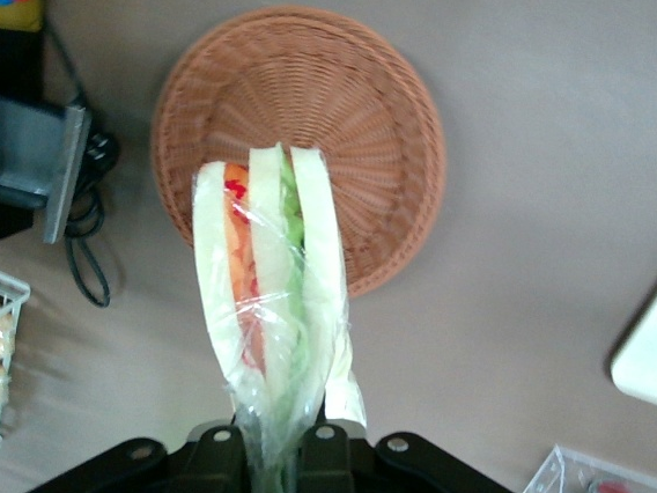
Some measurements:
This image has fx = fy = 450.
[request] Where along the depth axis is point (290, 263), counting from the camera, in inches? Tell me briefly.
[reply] The distance from the camera to point (290, 263) is 5.3 in.
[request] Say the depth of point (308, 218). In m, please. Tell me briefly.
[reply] The camera is separated from point (308, 218) by 0.140 m.
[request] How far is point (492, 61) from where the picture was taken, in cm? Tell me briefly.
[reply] The depth of point (492, 61) is 42.8 cm.
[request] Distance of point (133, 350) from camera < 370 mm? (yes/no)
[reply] no
